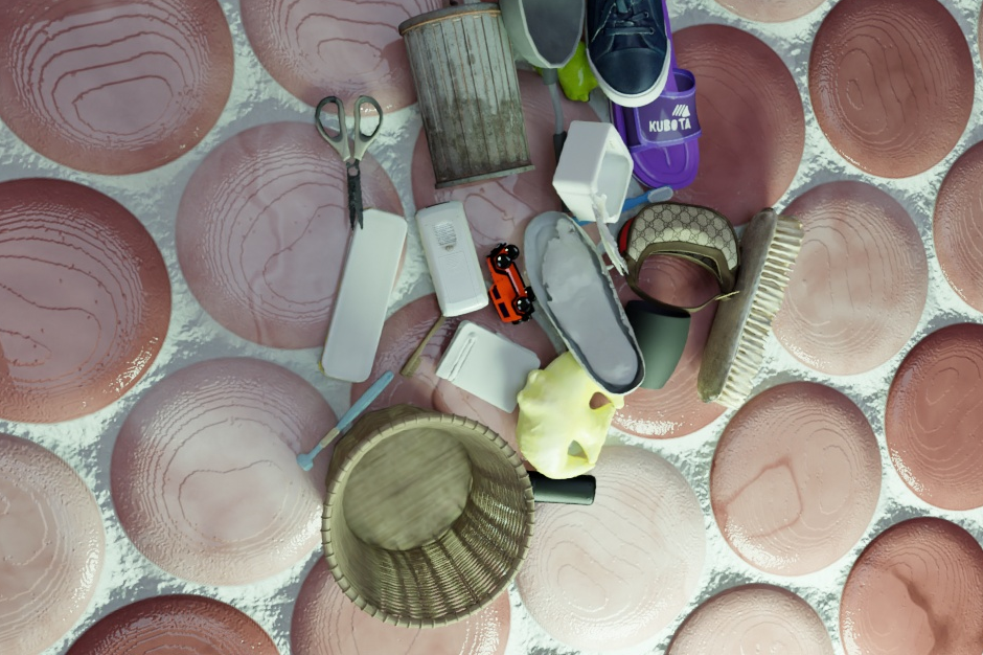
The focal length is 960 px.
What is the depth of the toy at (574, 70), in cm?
120.8
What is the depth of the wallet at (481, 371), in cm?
119.7
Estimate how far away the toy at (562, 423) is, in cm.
120.7
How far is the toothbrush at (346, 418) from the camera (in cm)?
115.8
